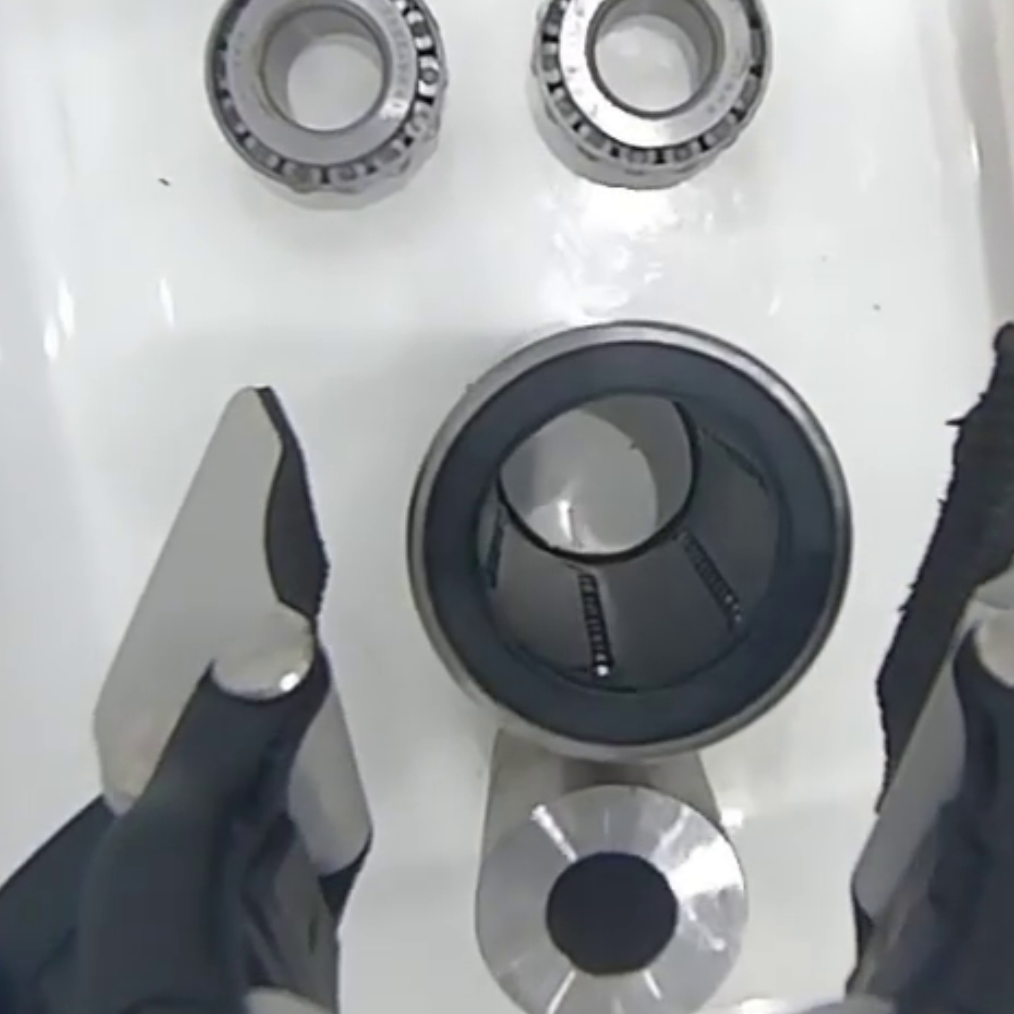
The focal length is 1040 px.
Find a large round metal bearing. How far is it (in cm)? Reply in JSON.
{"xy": [332, 7], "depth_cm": 16.5}
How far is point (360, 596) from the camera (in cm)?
18.6
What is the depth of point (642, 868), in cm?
14.0
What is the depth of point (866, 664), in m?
0.191
